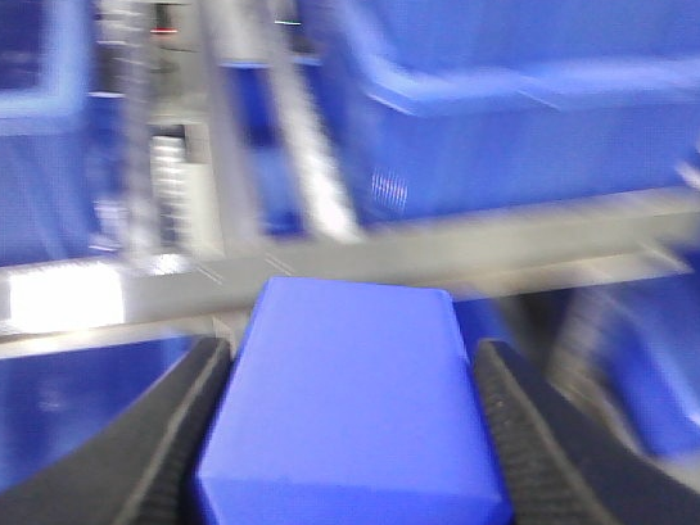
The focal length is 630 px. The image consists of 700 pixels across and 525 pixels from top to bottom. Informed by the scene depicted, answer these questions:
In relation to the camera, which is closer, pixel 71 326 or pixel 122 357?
pixel 71 326

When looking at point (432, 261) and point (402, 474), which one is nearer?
point (402, 474)

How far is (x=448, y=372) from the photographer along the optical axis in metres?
0.111

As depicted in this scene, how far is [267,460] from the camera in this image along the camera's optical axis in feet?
0.291

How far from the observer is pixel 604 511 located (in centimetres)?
6.7

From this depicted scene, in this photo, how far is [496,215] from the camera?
60.9 cm

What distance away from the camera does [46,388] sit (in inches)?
38.01

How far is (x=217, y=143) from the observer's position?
2.166 feet

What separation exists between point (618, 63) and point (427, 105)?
17.3 cm

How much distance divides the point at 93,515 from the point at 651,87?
1.790ft

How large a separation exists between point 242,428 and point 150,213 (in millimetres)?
520

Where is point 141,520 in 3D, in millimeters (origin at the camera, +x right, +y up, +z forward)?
(-22, -27, 69)

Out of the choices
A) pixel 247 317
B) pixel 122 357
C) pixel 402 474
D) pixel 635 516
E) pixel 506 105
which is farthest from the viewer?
pixel 122 357

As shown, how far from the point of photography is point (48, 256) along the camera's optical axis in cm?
53.0

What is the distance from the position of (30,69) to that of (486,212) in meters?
0.571

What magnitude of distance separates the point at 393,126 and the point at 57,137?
248 mm

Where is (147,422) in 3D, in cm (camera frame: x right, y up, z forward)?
(-2.7, -2.1, 8.7)

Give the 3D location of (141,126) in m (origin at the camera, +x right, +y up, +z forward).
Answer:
(-0.207, 0.136, 0.635)

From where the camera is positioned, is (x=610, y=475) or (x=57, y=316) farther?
(x=57, y=316)

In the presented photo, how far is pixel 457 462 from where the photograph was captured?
9.0 cm

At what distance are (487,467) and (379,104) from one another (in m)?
0.445

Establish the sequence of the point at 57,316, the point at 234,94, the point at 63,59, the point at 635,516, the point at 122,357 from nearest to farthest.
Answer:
the point at 635,516, the point at 63,59, the point at 57,316, the point at 234,94, the point at 122,357

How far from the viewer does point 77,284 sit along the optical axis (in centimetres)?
52.2
